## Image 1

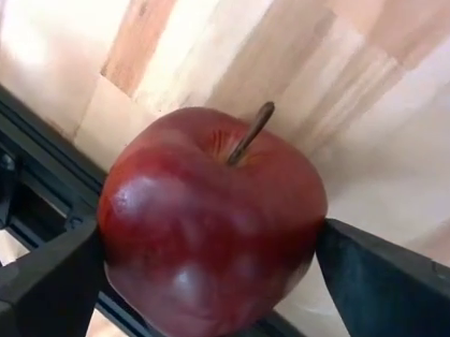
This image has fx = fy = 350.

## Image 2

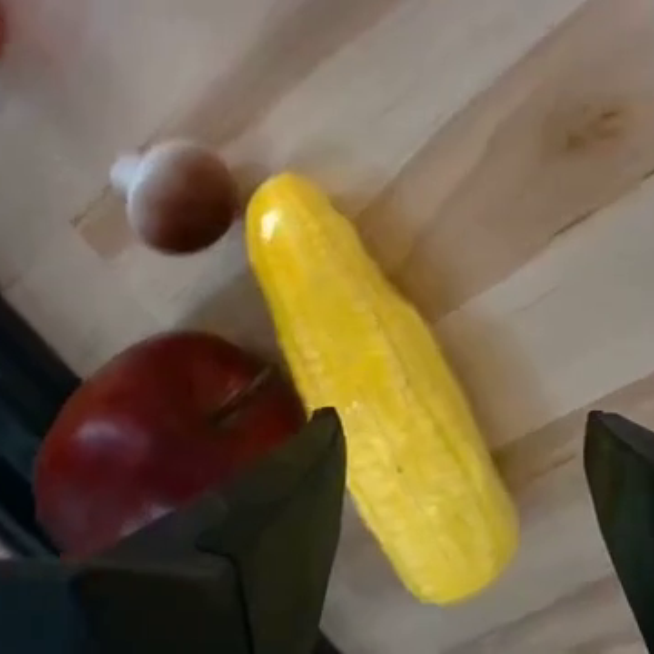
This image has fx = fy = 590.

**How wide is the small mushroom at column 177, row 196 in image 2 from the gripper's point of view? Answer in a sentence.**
To fit around the small mushroom at column 177, row 196 in image 2, the fingers should spread 2.8 centimetres.

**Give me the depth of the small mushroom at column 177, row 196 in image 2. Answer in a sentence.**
The small mushroom at column 177, row 196 in image 2 has a depth from the camera of 14.8 centimetres.

